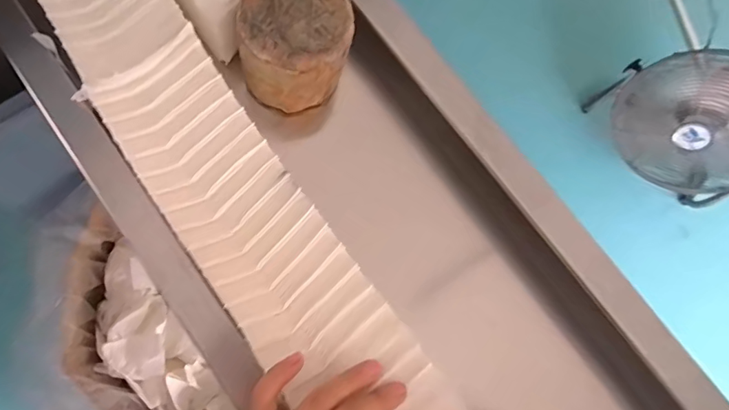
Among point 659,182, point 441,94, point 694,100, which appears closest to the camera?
point 441,94

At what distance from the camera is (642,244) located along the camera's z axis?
164.1 centimetres

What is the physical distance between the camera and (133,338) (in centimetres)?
77.6

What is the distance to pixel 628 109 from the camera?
4.877 feet

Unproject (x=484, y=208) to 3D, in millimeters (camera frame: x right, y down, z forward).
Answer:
(136, 4, 577)

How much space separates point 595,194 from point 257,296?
5.023ft

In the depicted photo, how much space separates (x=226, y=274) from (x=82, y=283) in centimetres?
53.5

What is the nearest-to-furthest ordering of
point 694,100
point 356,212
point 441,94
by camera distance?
point 441,94 < point 356,212 < point 694,100

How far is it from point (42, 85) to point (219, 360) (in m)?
0.378

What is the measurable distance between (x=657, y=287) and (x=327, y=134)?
4.779 feet

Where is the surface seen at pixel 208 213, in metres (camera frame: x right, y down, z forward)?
(-0.119, 0.007, 0.348)

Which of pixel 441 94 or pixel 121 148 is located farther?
pixel 441 94

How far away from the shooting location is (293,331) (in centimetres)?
34.2

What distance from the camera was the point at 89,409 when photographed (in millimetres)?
690

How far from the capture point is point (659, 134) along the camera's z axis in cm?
149.4

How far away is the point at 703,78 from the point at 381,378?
140.4 cm

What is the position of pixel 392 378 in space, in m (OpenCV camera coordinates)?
(0.018, 0.123, 0.345)

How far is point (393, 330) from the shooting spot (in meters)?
0.353

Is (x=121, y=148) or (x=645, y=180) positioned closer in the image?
(x=121, y=148)

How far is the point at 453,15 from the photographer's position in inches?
72.81

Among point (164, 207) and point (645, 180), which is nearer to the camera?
point (164, 207)

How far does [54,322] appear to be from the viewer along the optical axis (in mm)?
727

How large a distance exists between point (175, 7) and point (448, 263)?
40.9 centimetres
